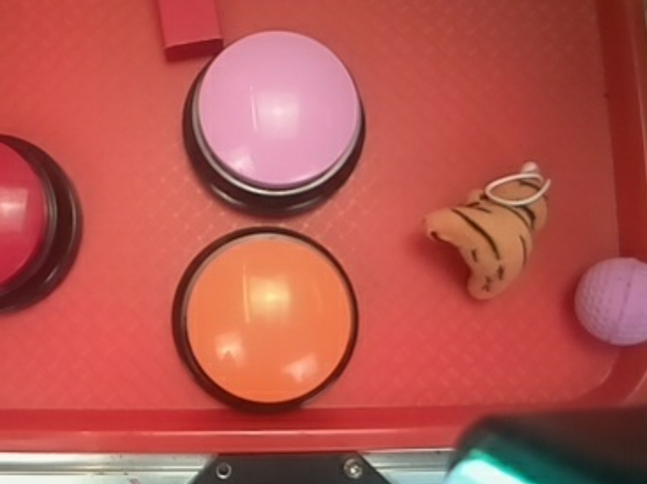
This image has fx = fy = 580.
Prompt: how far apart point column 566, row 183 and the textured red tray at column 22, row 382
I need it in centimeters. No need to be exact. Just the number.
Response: 29

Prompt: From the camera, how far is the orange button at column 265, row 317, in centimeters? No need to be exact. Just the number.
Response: 25

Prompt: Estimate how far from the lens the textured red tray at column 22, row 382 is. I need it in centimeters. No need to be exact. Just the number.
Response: 26

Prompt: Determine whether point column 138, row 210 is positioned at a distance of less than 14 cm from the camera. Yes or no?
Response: no

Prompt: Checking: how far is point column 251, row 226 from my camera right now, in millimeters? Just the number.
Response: 284

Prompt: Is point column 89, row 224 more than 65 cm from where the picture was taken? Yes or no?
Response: no

